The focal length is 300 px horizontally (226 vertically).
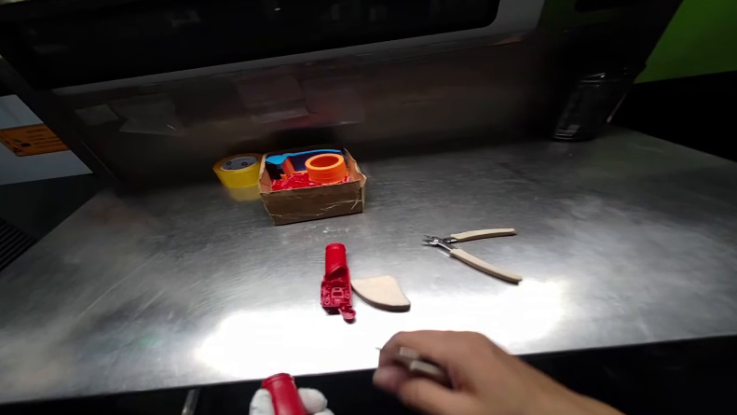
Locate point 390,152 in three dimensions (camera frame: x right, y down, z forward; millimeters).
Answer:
(45, -163, 669)

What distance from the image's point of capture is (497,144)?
714mm

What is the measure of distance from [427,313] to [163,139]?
647 mm

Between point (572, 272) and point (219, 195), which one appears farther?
point (219, 195)

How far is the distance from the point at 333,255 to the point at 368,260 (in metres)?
0.048

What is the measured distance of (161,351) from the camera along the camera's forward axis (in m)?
0.284

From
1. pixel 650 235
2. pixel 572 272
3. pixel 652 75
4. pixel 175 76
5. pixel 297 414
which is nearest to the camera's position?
pixel 297 414

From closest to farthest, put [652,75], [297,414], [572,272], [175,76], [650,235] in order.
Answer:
[297,414]
[572,272]
[650,235]
[175,76]
[652,75]

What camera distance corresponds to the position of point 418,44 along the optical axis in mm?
558

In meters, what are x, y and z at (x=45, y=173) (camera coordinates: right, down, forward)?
(-0.726, -0.103, 0.568)

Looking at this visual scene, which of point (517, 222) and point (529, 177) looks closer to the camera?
point (517, 222)

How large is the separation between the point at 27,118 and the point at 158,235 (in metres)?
0.457

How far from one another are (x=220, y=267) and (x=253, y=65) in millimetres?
475

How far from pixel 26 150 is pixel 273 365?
2.659ft

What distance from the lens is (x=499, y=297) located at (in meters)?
0.339

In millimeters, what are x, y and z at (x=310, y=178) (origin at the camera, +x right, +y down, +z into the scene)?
(-113, -74, 563)

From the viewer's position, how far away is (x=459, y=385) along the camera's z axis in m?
0.199

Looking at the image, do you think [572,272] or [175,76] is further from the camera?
[175,76]

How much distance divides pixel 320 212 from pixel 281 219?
65 mm

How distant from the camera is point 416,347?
0.716ft

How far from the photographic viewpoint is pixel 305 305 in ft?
1.092

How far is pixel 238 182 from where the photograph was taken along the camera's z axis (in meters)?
0.588

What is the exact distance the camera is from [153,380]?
0.849ft
